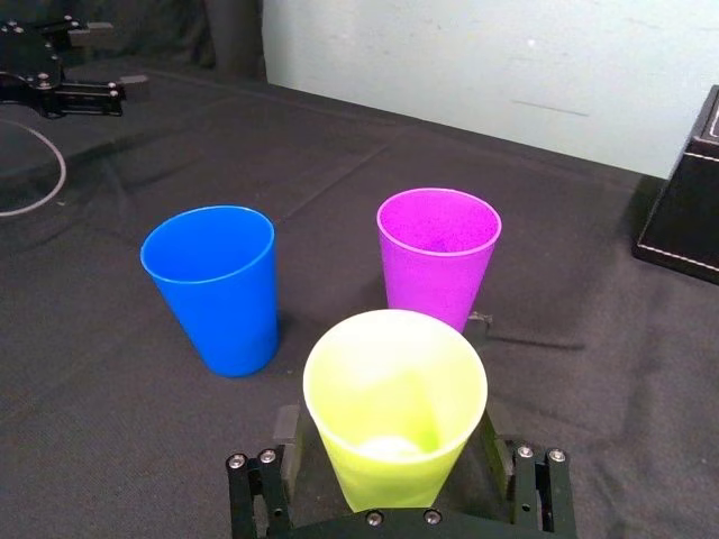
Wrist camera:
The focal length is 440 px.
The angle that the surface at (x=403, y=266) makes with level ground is 83°.
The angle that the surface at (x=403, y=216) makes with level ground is 82°.
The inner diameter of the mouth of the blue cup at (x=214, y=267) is 5.7 cm.
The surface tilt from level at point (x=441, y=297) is 84°.
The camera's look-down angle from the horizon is 40°.
